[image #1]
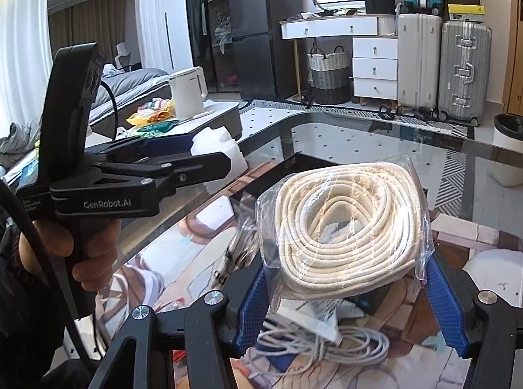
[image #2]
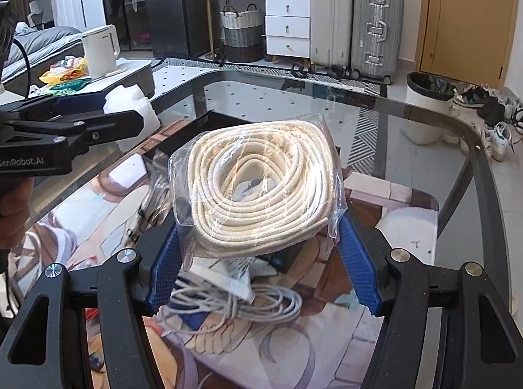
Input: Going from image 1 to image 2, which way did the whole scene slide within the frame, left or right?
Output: Left.
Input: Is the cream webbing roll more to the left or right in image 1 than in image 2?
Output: Right.
